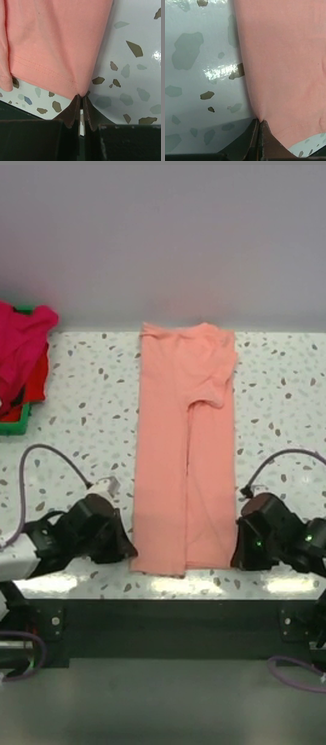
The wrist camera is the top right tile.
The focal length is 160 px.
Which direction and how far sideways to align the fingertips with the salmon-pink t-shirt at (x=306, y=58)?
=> Right 4.6 centimeters
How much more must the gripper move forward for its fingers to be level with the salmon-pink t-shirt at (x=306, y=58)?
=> Approx. 5.0 centimeters
